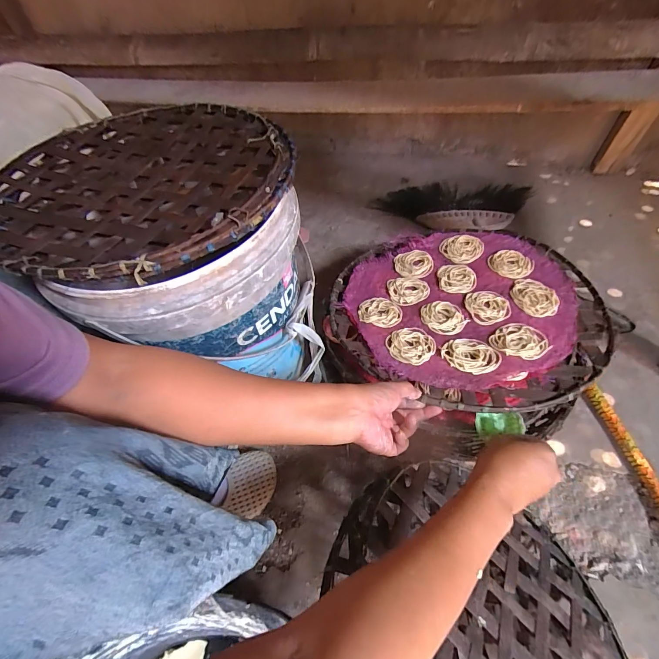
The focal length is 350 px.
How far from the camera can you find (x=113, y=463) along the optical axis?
19.0 cm

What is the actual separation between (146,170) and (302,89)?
342 millimetres

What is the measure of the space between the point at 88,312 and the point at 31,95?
469mm

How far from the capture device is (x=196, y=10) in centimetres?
91.8

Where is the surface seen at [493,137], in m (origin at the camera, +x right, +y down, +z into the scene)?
(0.453, -0.529, 0.962)

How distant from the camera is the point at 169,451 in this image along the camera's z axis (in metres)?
0.267

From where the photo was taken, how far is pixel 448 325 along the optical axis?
529 mm

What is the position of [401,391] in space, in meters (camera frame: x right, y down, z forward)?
(0.083, 0.072, 0.402)

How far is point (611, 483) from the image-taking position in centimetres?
53.4

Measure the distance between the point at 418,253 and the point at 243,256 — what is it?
1.329ft

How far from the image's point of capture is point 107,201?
0.384 m

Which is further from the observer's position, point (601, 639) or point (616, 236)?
point (616, 236)

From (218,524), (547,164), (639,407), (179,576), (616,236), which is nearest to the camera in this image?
(179,576)

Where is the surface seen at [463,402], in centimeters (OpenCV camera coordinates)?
(16.6, 9.0, 43.1)

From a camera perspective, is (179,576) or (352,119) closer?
(179,576)

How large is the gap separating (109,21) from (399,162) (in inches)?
35.56

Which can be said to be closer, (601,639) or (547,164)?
(601,639)

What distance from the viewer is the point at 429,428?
0.507m

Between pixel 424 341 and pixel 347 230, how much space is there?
493 millimetres

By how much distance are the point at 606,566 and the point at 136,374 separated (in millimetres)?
650

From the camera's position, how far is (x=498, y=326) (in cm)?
52.3

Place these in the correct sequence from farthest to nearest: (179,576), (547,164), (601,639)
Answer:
(547,164) > (601,639) > (179,576)

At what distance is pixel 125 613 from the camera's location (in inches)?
6.11
